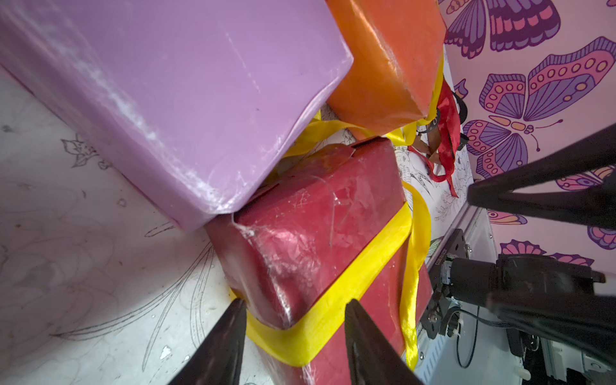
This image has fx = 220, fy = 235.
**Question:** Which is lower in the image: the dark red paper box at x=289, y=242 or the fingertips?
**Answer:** The fingertips

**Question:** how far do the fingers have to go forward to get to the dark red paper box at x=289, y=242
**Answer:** Approx. 0.017 m

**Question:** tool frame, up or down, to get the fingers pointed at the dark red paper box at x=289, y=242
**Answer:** Up

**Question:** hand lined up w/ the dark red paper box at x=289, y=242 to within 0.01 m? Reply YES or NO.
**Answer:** NO

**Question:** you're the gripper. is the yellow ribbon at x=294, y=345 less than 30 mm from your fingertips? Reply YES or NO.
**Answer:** YES

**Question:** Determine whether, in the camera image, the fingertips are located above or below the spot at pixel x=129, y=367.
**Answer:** Above

